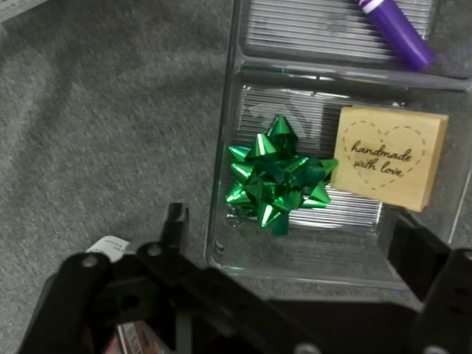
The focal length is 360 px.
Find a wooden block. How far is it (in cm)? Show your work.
Location: (390, 139)
Opposite edges: (380, 200), (395, 109)
Span in pixels = √((395 − 380)² + (200 − 109)²) = 92 px
True span ≈ 5.1 cm
Distance = focal length × true span ÷ span in pixels = 360 × 5.1 ÷ 92 = 20.0 cm
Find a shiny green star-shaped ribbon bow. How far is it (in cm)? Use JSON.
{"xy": [282, 177], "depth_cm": 21.6}
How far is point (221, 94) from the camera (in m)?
0.23
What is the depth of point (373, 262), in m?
0.26
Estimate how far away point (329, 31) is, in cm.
22.1
